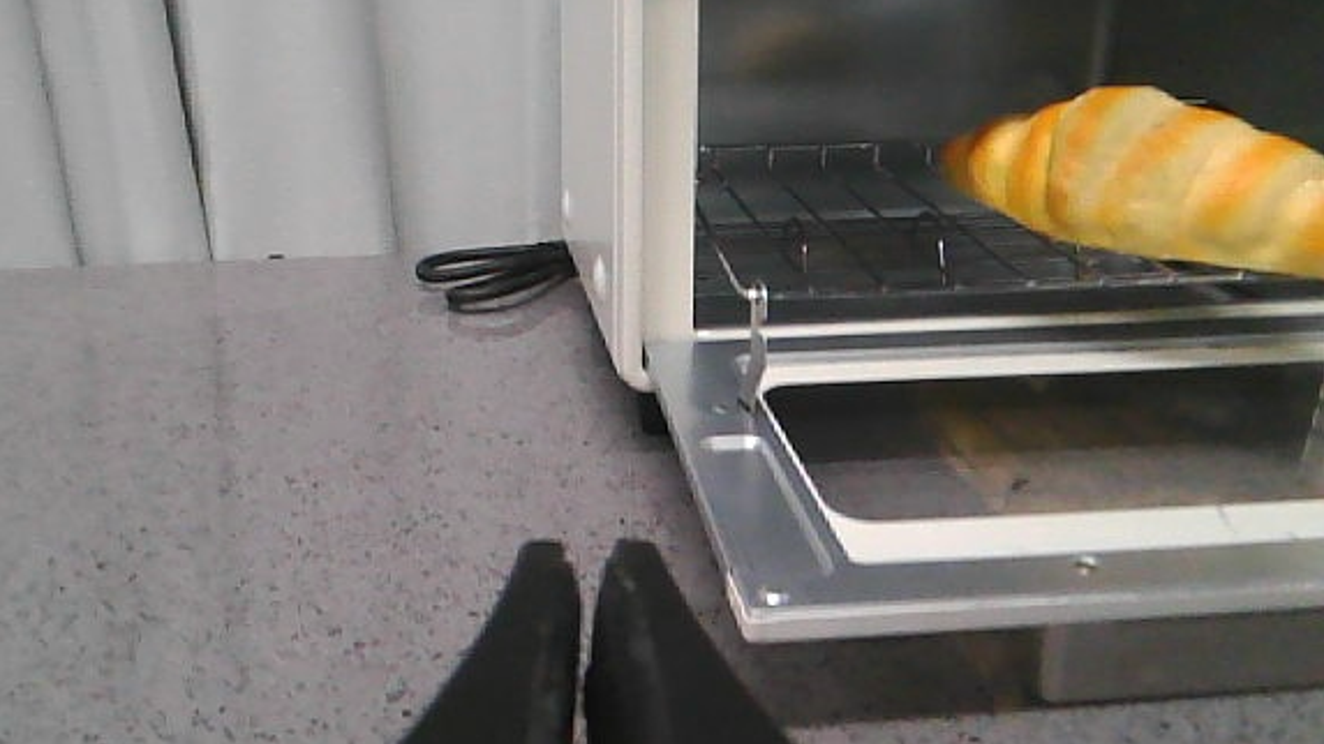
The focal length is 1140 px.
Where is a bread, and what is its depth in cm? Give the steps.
Position in the image: (1154, 174)
Edge pixels: (1126, 253), (1155, 91)
Apparent span = sqrt((1155 - 1126)^2 + (253 - 91)^2) = 165 px
Physical span ≈ 5.5 cm
Distance from the camera = focal length * physical span / apparent span = 1140 * 5.5 / 165 = 38.0 cm
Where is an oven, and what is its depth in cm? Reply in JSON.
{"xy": [622, 93], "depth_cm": 36.6}
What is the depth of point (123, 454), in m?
0.417
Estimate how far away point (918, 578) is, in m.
0.263
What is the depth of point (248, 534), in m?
0.359
